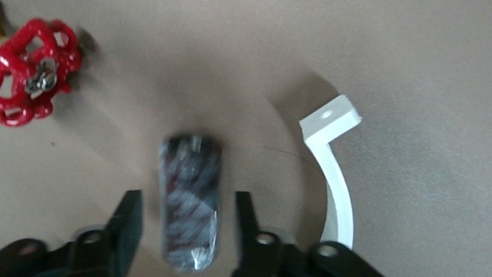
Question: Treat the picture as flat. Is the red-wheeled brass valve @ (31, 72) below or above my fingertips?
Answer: above

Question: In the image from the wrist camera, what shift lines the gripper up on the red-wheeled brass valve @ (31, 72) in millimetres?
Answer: 62mm to the left, 72mm up

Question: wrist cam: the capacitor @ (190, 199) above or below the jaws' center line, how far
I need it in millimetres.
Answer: 9mm up

